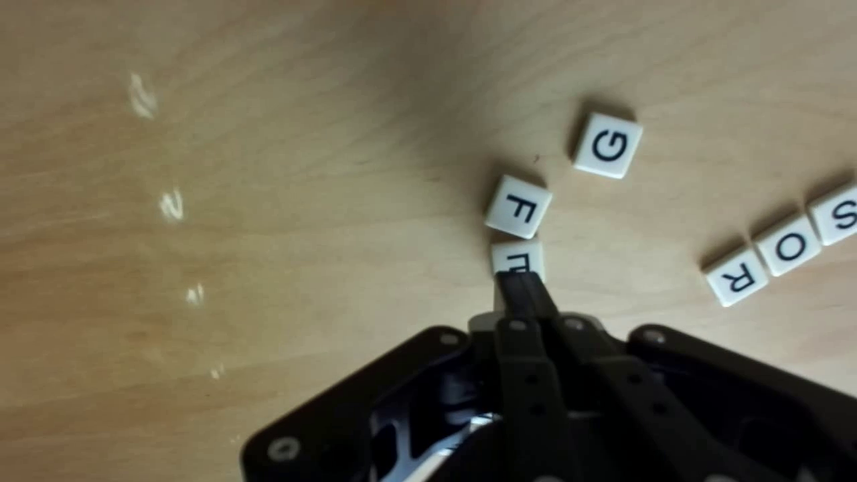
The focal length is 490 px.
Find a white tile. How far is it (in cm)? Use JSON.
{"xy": [611, 136], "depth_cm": 16.1}
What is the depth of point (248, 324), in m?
0.191
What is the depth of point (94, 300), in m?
0.185
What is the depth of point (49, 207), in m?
0.169
